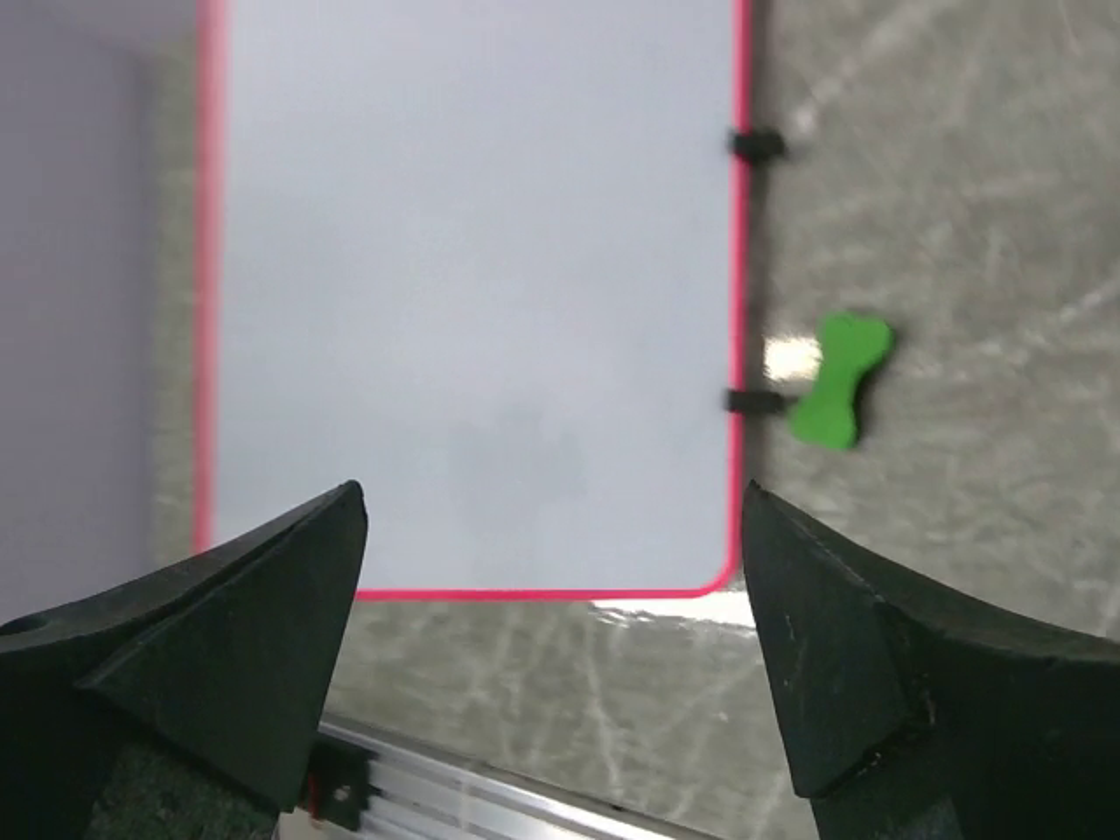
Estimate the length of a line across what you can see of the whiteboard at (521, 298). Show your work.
Actual size ≈ 31.9 cm
Endpoints: (217, 298), (734, 298)
Size in the image = 734 - 217 = 517 px
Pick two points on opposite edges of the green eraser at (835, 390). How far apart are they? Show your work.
Actual size ≈ 7.1 cm
Endpoints: (817, 443), (862, 317)
Size in the image = sqrt((862 - 817)^2 + (443 - 317)^2) = 134 px
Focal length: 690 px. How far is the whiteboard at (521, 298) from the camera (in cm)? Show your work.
Depth = focal length * actual size / size in the image = 690 * 31.9 / 517 = 42.6 cm
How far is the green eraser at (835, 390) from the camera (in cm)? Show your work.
Depth = focal length * actual size / size in the image = 690 * 7.1 / 134 = 36.6 cm
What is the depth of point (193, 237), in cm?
74.8
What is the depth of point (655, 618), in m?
0.449
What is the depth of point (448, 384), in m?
0.438
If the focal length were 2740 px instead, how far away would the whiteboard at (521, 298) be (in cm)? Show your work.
Depth = focal length * actual size / size in the image = 2740 * 31.9 / 517 = 169.1 cm
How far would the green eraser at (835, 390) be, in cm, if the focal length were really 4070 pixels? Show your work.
Depth = focal length * actual size / size in the image = 4070 * 7.1 / 134 = 215.6 cm
